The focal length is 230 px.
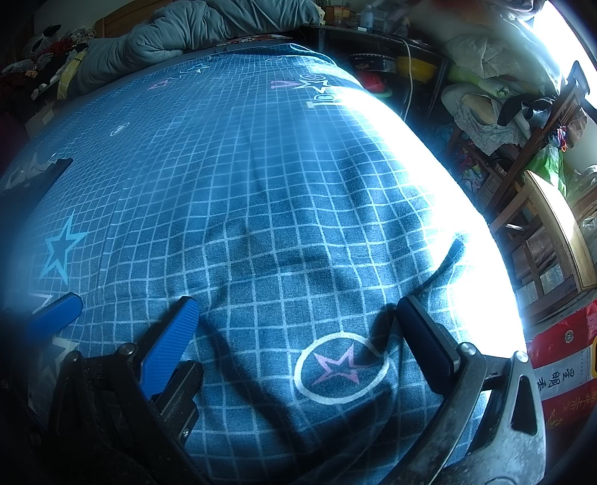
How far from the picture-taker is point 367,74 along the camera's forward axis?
2.550ft

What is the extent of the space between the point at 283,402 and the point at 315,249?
0.07 m

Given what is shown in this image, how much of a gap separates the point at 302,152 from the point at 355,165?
0.04 metres

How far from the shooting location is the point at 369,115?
18.6cm

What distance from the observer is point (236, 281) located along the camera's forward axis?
0.11 metres

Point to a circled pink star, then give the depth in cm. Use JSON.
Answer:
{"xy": [341, 368], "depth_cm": 8.6}

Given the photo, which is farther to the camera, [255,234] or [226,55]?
[226,55]

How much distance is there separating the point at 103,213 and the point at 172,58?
1.11 metres

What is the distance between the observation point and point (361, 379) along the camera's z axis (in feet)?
0.27

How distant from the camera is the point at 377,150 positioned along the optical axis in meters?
0.15

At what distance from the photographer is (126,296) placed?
9.9 cm

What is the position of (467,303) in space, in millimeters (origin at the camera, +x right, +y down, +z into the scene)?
(90, 35, 92)

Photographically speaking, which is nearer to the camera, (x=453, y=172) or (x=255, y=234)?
(x=255, y=234)

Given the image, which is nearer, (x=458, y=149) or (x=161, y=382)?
(x=161, y=382)

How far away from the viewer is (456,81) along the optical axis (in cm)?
57.6

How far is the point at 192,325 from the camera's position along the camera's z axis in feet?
0.31

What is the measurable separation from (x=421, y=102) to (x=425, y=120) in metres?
0.09

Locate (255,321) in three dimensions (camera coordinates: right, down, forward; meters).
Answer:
(-0.018, 0.039, 0.097)
